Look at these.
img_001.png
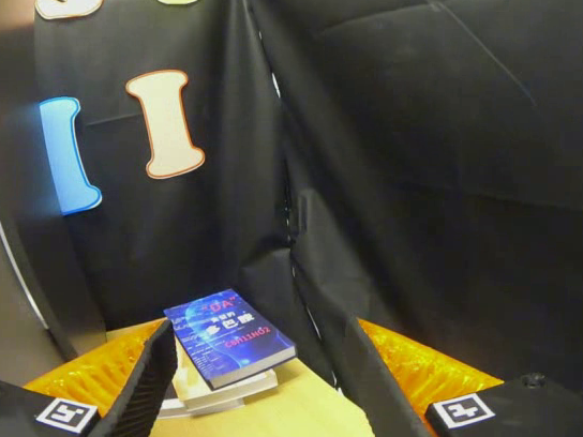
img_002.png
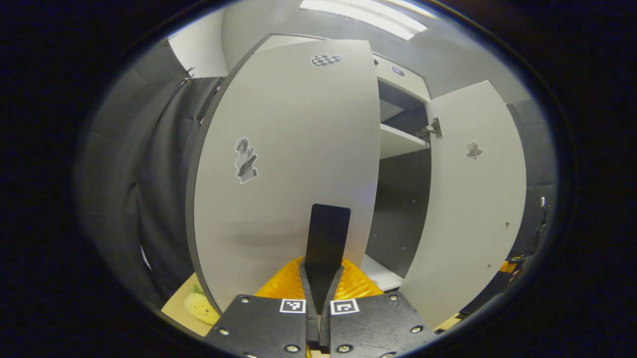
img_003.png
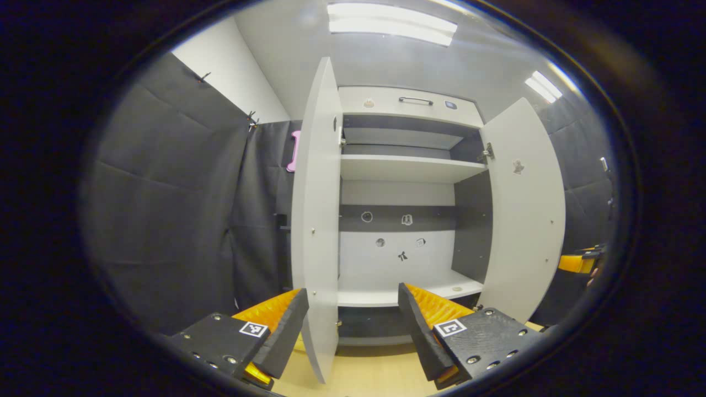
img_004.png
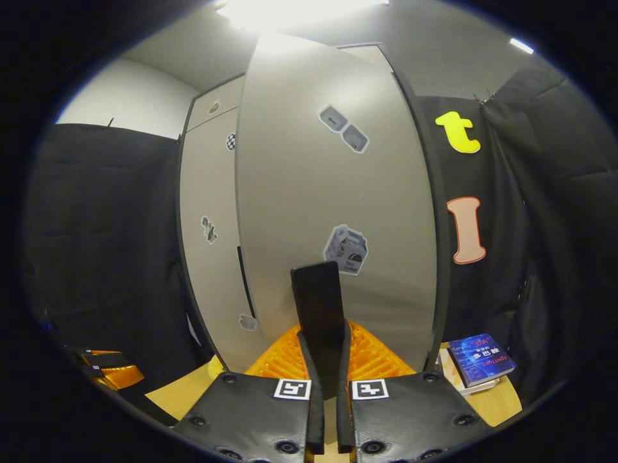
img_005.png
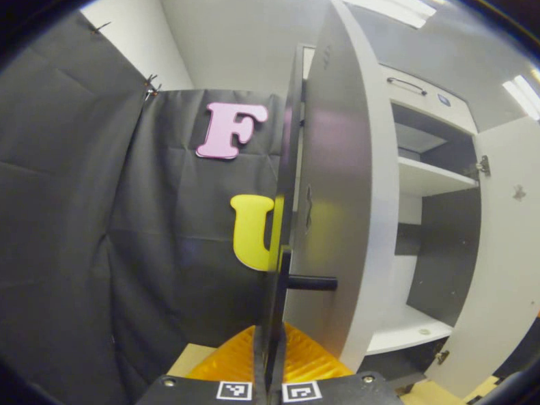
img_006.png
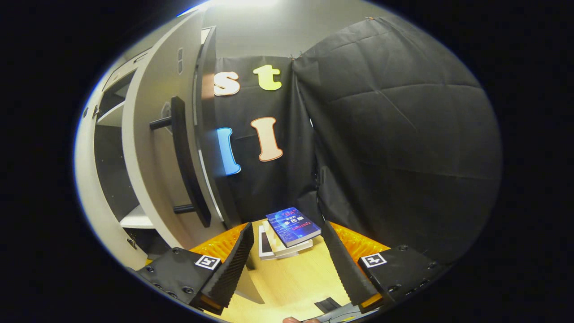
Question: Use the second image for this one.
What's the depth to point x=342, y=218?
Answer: 12.4 cm

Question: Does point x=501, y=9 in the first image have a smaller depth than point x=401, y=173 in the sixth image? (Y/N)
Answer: Y

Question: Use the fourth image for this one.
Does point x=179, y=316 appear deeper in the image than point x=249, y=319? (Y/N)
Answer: Y

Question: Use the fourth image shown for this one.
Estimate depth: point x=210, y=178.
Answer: 37.9 cm

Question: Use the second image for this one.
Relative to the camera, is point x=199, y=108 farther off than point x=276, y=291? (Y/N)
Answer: Y

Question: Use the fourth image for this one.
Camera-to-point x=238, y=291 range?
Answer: 37.0 cm

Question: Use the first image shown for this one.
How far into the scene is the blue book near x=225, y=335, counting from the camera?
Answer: 58.1 cm

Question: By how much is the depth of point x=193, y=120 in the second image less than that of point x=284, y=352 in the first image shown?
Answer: 35.3 cm

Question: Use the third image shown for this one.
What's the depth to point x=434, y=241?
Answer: 56.2 cm

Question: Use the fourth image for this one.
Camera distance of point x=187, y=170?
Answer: 40.3 cm

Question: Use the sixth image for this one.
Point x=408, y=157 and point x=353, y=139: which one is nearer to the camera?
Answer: point x=408, y=157

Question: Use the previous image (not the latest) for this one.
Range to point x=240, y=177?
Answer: 69.3 cm

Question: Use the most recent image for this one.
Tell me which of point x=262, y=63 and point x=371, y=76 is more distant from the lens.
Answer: point x=262, y=63

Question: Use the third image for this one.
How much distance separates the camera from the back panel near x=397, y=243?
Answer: 56.5 cm

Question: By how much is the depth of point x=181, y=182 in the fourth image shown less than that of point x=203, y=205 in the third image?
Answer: 29.8 cm

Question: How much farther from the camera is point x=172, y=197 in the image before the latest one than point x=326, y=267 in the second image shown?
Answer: 56.1 cm

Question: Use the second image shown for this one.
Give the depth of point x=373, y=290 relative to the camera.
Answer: 7.9 cm

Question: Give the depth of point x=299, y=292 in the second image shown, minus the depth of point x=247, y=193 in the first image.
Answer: -83.5 cm

